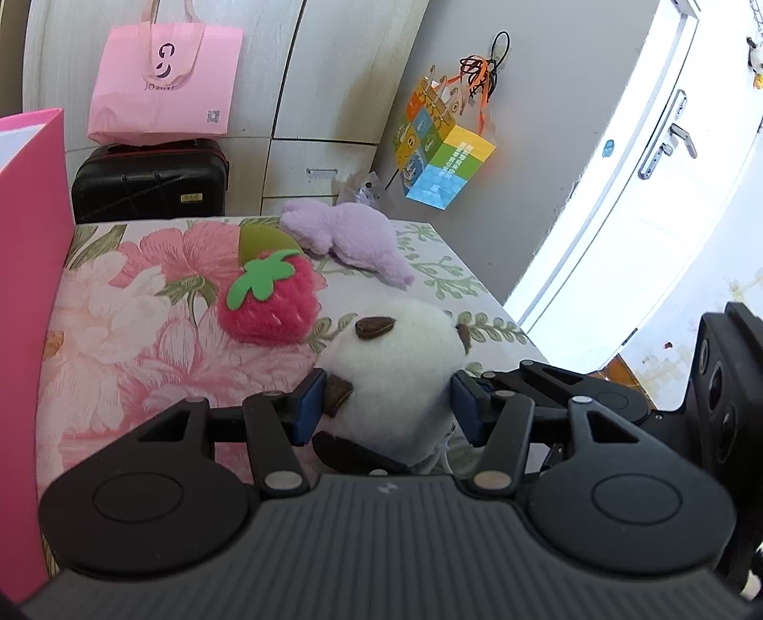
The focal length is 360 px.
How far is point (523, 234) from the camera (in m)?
0.64
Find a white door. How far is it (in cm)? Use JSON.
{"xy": [644, 158], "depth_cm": 52.2}
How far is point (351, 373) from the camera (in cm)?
13.8
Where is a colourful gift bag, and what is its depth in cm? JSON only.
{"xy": [444, 153], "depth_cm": 65.1}
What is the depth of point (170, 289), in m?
0.21
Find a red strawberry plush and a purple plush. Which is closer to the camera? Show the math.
Red strawberry plush: pixel (273, 301), depth ~ 19.5 cm
Purple plush: pixel (354, 234), depth ~ 28.4 cm
Depths: 19.5 < 28.4
Closer to the camera: red strawberry plush
